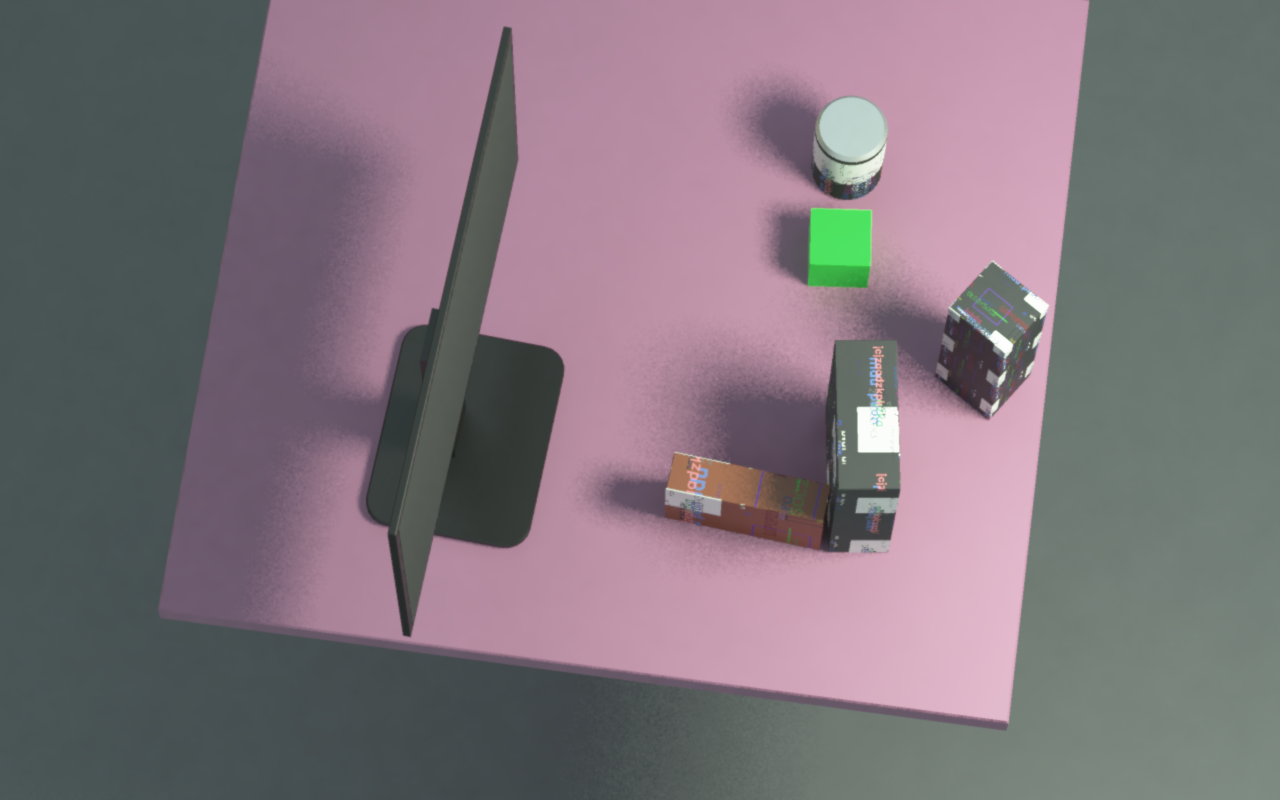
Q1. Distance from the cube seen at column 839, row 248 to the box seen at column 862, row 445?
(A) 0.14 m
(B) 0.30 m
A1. (B) 0.30 m

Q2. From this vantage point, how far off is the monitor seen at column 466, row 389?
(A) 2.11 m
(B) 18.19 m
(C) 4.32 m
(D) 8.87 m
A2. (C) 4.32 m

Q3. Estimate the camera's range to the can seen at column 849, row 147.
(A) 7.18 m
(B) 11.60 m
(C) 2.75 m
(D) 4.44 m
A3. (D) 4.44 m

